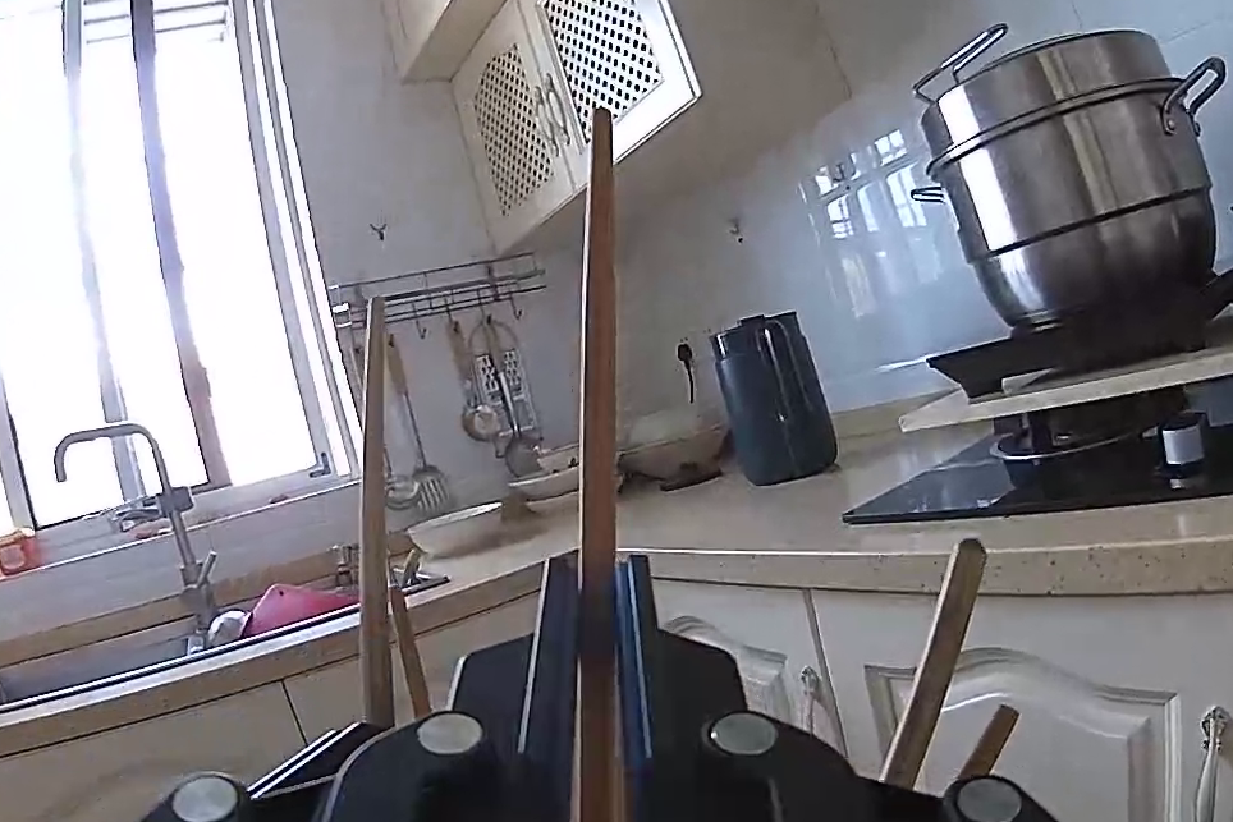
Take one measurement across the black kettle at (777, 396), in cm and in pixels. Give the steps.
Real size ≈ 13.7 cm
Edges: (725, 410), (820, 386)
Size in the image = sqrt((820 - 725)^2 + (410 - 386)^2) = 98 px
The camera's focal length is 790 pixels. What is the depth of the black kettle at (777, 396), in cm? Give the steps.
Depth = focal length * real size / size in the image = 790 * 13.7 / 98 = 110.4 cm
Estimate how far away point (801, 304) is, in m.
1.396
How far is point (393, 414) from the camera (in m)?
1.493
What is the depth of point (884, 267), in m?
1.223
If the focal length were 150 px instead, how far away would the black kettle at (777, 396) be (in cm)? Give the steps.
Depth = focal length * real size / size in the image = 150 * 13.7 / 98 = 21.0 cm
